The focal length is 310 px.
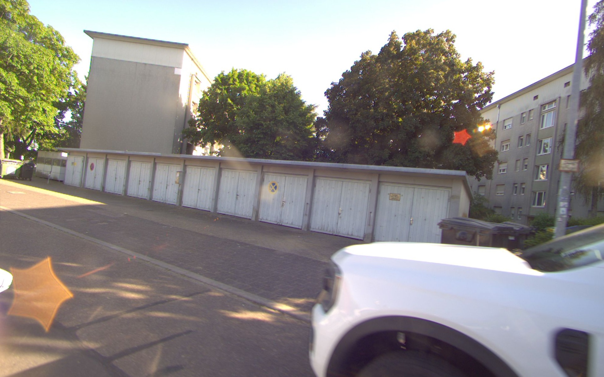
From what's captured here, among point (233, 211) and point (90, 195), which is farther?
point (90, 195)

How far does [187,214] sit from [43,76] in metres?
19.6

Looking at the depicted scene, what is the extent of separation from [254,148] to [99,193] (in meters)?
12.1

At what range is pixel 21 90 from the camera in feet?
76.4

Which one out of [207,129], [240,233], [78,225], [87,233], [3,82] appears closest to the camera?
[87,233]

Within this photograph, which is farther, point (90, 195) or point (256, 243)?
point (90, 195)

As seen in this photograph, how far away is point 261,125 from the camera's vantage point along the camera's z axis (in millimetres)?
27737

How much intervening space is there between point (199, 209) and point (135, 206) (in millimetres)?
3129

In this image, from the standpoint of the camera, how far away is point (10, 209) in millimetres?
10030

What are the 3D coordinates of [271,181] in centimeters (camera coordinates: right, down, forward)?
(-152, -69, 1459)

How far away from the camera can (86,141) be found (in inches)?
1405

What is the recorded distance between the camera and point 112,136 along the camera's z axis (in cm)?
3575

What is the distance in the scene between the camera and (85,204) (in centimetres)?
1294

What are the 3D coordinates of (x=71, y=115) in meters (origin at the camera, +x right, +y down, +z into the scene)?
(-37.67, -12.79, 50.52)

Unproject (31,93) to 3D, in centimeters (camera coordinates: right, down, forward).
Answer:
(-2371, -873, 2708)

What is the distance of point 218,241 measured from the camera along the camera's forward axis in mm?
8417

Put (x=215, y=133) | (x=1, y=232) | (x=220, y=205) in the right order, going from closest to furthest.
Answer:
(x=1, y=232)
(x=220, y=205)
(x=215, y=133)

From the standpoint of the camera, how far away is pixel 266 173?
14740 mm

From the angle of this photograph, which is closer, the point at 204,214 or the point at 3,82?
the point at 204,214

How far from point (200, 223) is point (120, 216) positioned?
9.05 feet

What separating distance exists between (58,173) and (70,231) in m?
23.5

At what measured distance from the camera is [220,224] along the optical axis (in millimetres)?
12788

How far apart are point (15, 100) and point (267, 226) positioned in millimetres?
30039
